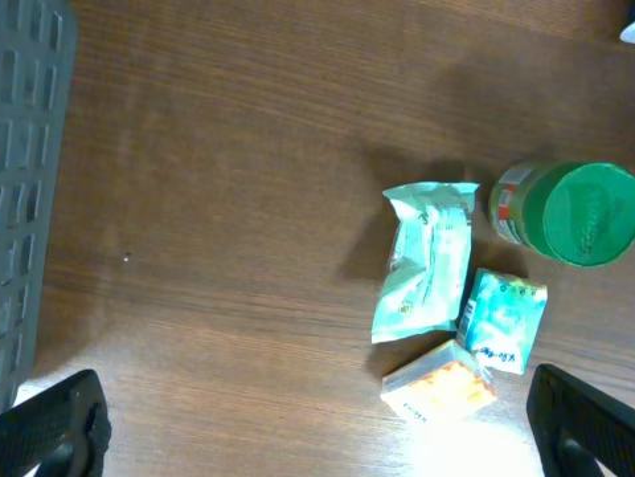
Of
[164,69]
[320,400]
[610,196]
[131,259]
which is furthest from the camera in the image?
[320,400]

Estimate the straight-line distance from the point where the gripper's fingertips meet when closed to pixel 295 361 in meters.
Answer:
0.278

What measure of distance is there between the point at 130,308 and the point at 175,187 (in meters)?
0.106

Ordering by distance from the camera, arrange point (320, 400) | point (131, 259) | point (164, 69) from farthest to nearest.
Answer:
point (320, 400) > point (131, 259) > point (164, 69)

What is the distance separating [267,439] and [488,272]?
0.772 ft

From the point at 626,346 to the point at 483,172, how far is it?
0.674 ft

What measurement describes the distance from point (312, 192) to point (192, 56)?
0.444ft

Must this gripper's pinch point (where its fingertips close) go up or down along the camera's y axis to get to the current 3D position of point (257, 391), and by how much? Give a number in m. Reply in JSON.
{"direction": "down", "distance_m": 0.097}

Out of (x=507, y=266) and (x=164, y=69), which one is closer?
(x=164, y=69)

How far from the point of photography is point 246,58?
0.321 meters

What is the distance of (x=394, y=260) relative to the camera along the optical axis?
31.5 cm

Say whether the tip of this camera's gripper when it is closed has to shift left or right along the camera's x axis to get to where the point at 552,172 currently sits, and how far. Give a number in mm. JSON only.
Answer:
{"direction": "right", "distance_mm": 151}

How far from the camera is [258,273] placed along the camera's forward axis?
34.9 cm

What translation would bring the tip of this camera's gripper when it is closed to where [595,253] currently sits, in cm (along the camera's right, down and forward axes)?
(17.8, -2.4, 17.6)

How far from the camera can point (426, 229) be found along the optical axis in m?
0.296

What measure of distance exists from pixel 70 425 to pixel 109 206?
0.283m

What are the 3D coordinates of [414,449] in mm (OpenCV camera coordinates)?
(87, 189, 382)

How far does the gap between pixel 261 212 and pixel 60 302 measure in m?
0.179

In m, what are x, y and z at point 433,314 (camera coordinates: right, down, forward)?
(0.086, 0.057, 0.320)

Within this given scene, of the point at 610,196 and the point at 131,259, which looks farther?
the point at 131,259

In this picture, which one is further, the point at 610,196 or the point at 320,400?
the point at 320,400

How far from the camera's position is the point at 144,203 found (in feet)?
1.103

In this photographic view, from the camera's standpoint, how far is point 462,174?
342 mm

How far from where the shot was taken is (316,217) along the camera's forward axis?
343mm

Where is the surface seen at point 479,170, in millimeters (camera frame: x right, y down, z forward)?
(129, -54, 342)

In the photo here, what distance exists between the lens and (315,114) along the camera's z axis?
33.0 centimetres

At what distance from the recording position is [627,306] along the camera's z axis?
36.7cm
